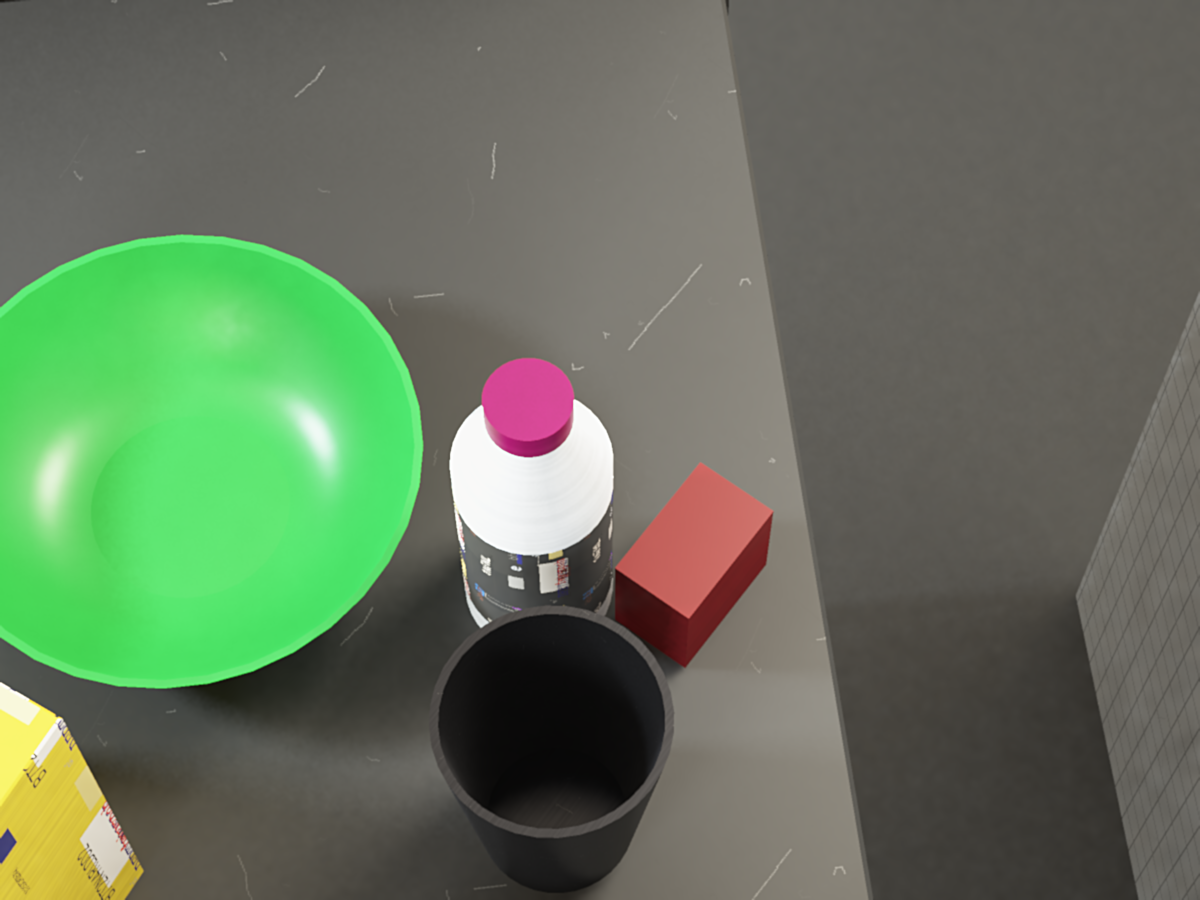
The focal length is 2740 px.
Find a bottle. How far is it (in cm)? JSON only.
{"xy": [533, 496], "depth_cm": 91.0}
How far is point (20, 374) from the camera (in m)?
1.039
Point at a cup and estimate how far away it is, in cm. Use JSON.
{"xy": [552, 741], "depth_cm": 99.6}
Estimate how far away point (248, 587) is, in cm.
102.8
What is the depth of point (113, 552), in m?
1.035
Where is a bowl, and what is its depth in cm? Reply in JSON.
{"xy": [194, 460], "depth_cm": 105.1}
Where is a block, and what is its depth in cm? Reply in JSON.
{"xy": [692, 564], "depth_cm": 98.2}
